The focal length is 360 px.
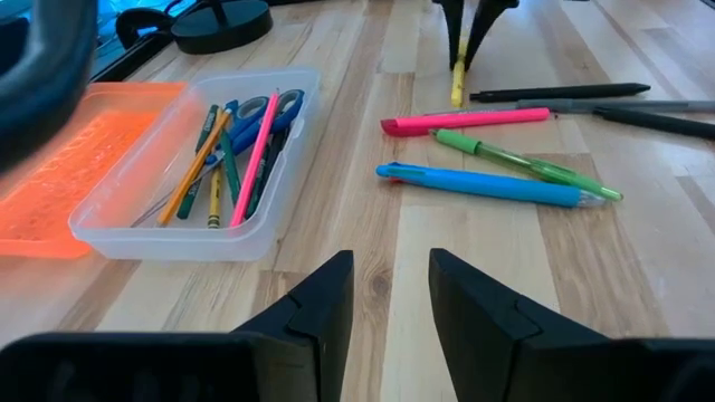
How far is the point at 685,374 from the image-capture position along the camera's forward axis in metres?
0.035

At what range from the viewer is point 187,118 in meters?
0.344

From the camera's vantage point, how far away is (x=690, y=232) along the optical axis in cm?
20.6

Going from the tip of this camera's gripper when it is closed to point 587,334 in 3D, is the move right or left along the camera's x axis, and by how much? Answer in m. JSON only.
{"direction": "right", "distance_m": 0.027}

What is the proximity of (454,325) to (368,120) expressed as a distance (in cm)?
27.3

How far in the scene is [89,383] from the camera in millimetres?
36

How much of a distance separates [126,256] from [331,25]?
0.435 metres

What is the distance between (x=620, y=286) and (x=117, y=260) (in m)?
0.312

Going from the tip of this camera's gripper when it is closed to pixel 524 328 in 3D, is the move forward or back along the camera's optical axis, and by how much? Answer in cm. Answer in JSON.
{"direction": "back", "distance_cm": 4.9}

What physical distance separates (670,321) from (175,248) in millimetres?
269

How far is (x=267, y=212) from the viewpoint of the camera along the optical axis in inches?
8.74

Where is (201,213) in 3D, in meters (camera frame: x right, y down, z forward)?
(-0.118, 0.006, 0.269)

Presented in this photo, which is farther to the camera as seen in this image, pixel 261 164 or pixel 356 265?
pixel 261 164

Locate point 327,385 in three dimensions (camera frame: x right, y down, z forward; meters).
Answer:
(-0.006, 0.035, 0.069)

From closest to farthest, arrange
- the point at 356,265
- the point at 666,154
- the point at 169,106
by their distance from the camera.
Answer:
1. the point at 356,265
2. the point at 666,154
3. the point at 169,106

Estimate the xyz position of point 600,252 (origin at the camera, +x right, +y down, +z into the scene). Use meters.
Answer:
(0.137, 0.027, 0.204)

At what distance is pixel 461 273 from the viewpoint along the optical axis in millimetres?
87

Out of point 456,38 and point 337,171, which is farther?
point 456,38

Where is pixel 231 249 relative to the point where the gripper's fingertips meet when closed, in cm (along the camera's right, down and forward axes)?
(-8.6, 0.7, 10.6)

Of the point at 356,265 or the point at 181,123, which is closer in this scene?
the point at 356,265

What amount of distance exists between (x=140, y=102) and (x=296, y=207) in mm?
257

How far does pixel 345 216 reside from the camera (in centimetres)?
25.2

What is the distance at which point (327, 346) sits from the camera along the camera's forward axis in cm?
6.7

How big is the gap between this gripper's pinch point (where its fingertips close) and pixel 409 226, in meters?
0.130

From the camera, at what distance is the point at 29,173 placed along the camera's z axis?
32.2cm

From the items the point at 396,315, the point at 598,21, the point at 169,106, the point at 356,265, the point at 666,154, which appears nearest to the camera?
the point at 396,315

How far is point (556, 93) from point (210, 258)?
0.311 metres
